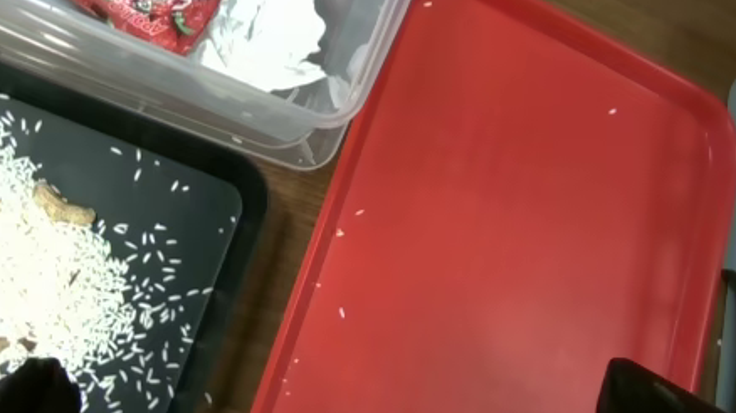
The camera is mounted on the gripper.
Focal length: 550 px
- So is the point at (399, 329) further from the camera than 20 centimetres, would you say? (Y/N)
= Y
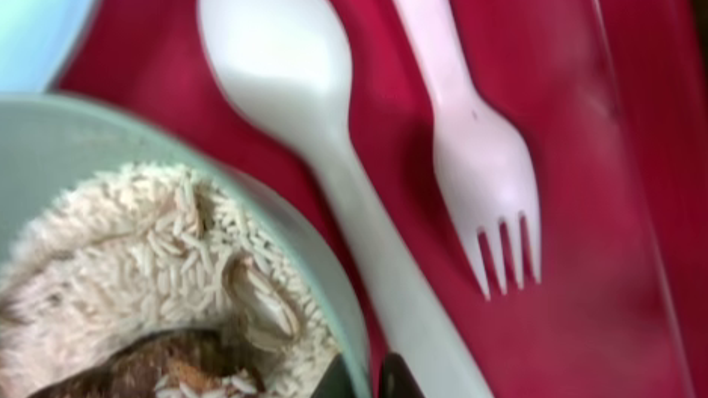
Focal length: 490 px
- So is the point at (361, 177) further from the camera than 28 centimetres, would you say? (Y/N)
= N
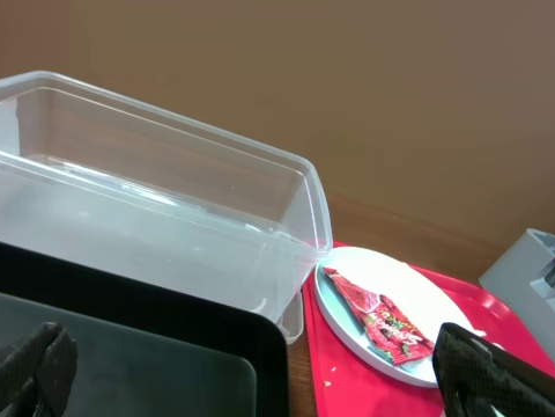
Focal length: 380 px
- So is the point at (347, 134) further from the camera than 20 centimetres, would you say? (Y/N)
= Y
